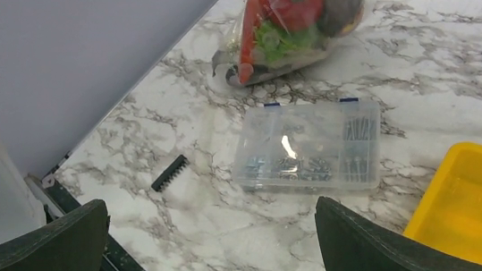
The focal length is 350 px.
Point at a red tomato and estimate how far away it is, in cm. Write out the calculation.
Position in the image: (297, 7)
Opposite edges: (269, 1), (323, 9)
Size in pixels = √((323 − 269)² + (9 − 1)²) = 55 px
Real size ≈ 8.1 cm
Depth = focal length × real size ÷ size in pixels = 350 × 8.1 ÷ 55 = 51.5 cm
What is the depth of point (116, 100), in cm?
83.3
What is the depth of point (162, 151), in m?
0.654
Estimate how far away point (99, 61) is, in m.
0.766
